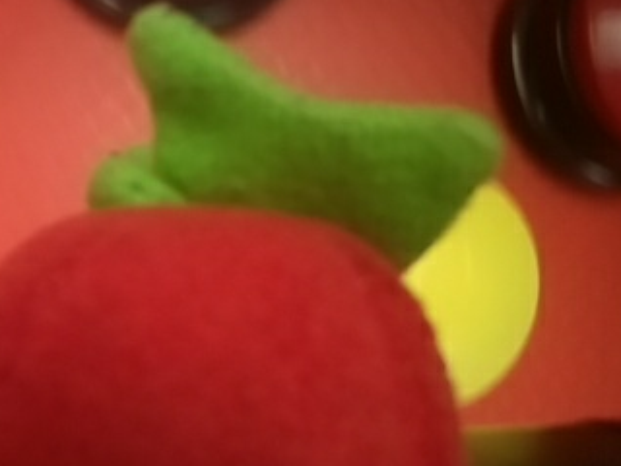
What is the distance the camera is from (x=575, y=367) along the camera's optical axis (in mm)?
235

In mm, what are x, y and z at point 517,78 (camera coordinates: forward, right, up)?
(221, 65, 48)

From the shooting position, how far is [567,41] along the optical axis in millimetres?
209

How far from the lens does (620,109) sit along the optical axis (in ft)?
0.688

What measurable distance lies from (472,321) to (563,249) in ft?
0.210

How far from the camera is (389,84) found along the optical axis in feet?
0.707

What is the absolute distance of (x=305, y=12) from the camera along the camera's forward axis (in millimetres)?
208

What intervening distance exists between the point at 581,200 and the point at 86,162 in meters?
0.165

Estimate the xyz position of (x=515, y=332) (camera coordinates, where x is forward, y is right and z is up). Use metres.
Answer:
(0.193, 0.058, -0.028)

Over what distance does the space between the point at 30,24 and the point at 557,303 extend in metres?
0.194

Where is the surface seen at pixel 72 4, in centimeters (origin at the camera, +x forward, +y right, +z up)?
(18.8, -7.0, 6.9)

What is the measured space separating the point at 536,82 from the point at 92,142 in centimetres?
13.9

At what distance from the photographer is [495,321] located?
19.1 centimetres

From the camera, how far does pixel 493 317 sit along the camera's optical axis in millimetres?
191

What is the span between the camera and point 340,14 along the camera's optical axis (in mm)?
212

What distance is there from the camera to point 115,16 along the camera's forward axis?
18.6 cm

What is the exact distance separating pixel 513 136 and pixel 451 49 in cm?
3.5
